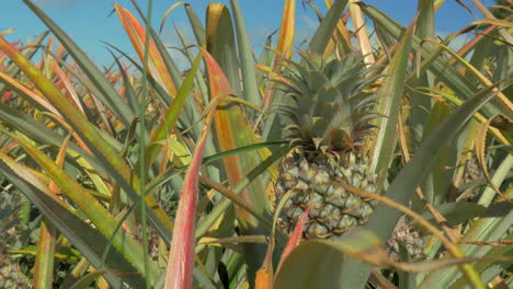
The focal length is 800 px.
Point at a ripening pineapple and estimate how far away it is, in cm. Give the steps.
Location: (327, 145)
Edges: (322, 237), (333, 55)
Size in the image = √((333 − 322)² + (237 − 55)²) = 182 px
Physical size ≈ 24.9 cm
Distance = focal length × physical size ÷ size in the image = 800 × 24.9 ÷ 182 = 109.5 cm
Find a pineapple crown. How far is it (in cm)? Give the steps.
Location: (329, 102)
Edges: (319, 55), (338, 151)
Size in the image = √((338 − 319)² + (151 − 55)²) = 98 px
Physical size ≈ 13.5 cm
Distance = focal length × physical size ÷ size in the image = 800 × 13.5 ÷ 98 = 110.2 cm
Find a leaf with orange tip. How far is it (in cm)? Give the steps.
Location: (241, 162)
Edges: (204, 50), (252, 280)
Size in the image = √((252 − 204)² + (280 − 50)²) = 235 px
Physical size ≈ 34.8 cm
Distance = focal length × physical size ÷ size in the image = 800 × 34.8 ÷ 235 = 118.5 cm
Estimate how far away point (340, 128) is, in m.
1.076
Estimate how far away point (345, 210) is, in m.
1.083
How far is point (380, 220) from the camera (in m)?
0.864
